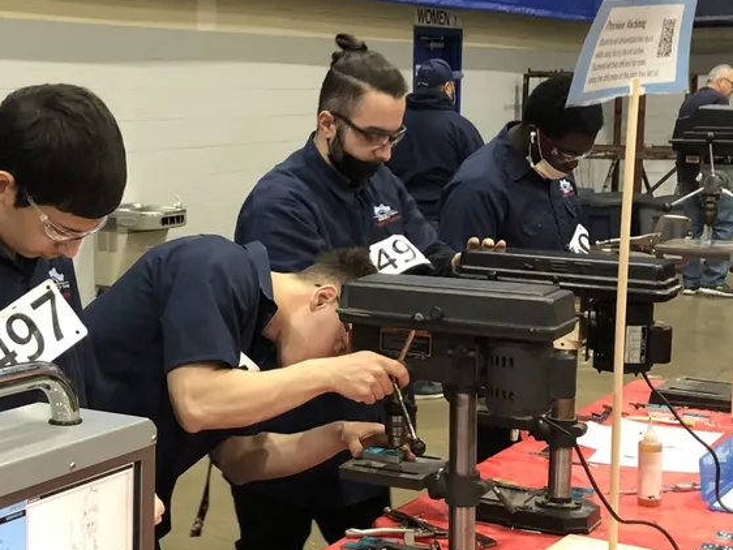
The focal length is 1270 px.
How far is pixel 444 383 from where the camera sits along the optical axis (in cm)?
164

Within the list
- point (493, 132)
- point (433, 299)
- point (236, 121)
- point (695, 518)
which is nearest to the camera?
point (433, 299)

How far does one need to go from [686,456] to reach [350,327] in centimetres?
100

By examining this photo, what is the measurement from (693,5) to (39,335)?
3.54ft

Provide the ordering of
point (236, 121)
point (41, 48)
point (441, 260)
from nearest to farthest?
point (441, 260) < point (41, 48) < point (236, 121)

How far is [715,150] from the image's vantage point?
9.63ft

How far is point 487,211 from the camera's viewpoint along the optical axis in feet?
10.4

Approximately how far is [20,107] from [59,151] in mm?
78

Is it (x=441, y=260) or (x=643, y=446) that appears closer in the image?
(x=643, y=446)

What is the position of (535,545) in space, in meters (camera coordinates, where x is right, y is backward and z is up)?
(0.26, -1.96, -0.41)

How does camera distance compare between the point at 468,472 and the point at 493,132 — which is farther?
the point at 493,132

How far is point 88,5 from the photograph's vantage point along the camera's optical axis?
5.71 meters

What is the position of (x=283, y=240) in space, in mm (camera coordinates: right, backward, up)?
(-175, -2655, 72)

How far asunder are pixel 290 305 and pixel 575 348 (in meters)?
0.44

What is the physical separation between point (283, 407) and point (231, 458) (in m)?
0.34

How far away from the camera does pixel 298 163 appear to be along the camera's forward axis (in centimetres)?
276

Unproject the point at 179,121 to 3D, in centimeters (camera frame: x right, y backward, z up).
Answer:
(-95, -637, 78)

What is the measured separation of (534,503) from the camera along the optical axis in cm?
208

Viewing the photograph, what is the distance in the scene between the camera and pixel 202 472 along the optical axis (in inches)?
174

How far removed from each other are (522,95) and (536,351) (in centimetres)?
845

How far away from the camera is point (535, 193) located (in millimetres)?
3208

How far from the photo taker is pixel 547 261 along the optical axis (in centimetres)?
220

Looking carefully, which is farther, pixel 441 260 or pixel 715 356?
pixel 715 356
